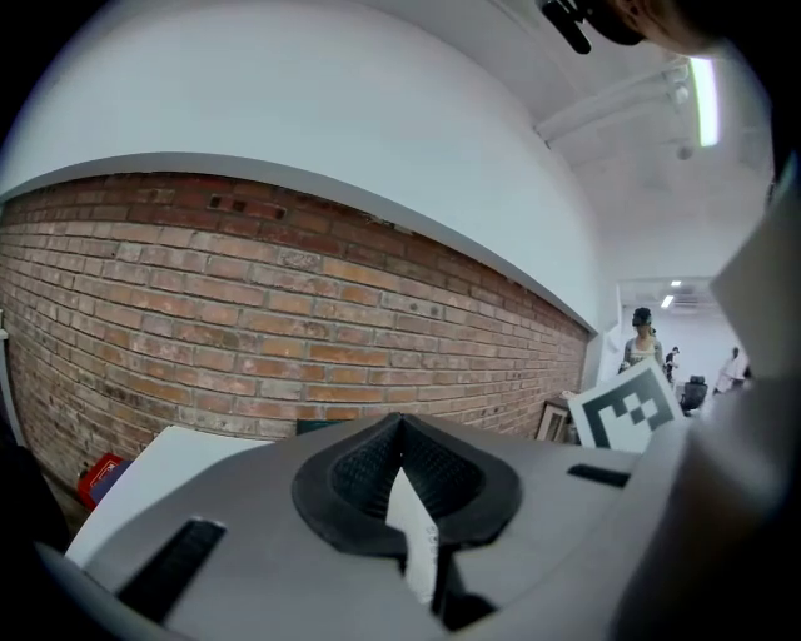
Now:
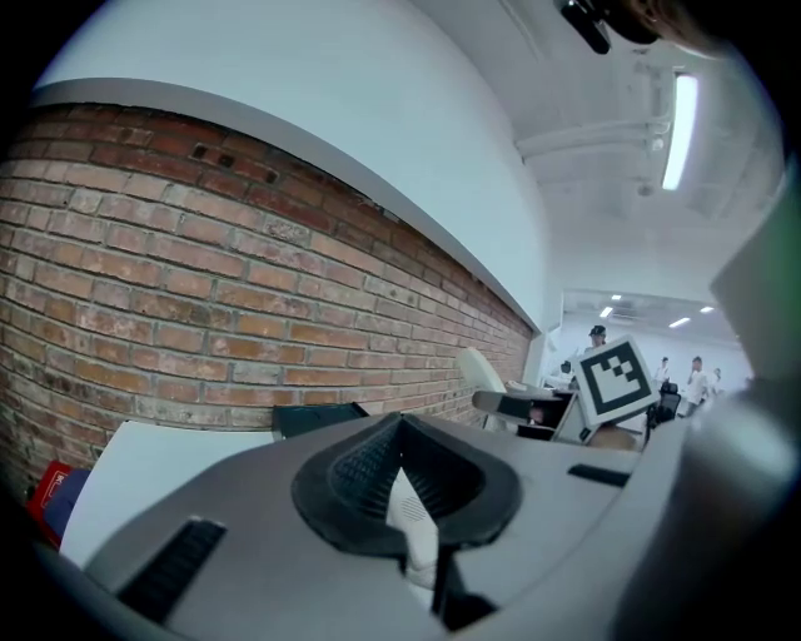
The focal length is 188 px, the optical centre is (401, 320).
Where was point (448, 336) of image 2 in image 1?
[483, 347]
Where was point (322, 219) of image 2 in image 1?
[331, 244]
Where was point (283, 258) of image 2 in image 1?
[298, 285]
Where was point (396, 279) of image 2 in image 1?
[415, 293]
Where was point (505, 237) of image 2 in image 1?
[538, 231]
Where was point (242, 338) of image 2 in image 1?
[267, 359]
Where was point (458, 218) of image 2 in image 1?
[475, 219]
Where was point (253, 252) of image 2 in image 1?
[271, 282]
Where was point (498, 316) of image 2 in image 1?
[545, 319]
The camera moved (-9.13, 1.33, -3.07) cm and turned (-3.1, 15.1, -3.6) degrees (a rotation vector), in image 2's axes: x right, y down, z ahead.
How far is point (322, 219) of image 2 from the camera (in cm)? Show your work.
Match in image 1: (331, 244)
Lens distortion: too large to triangulate
Depth by eye ≈ 44.8 cm
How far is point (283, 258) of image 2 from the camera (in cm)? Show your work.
Match in image 1: (298, 285)
Lens distortion: too large to triangulate
Depth by eye ≈ 40.1 cm
